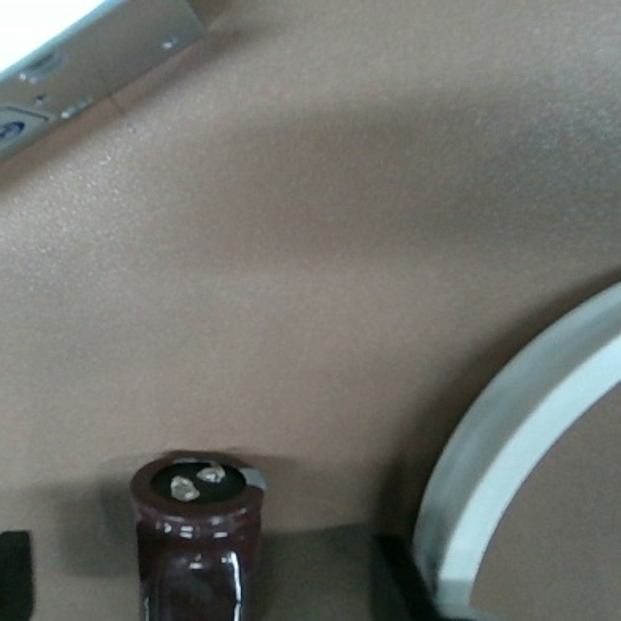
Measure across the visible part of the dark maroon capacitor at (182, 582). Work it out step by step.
Actual size ~ 2.5 cm
Edges: (140, 582), (255, 582)
Size in pixels = 255 - 140 = 115 px
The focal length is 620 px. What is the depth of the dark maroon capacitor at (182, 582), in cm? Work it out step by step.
Distance = focal length * actual size / size in pixels = 620 * 2.5 / 115 = 13.5 cm
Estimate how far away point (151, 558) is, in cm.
13.0
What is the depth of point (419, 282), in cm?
13.5
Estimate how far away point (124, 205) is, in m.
0.14
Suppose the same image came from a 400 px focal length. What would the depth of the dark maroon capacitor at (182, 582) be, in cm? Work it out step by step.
Distance = focal length * actual size / size in pixels = 400 * 2.5 / 115 = 8.7 cm
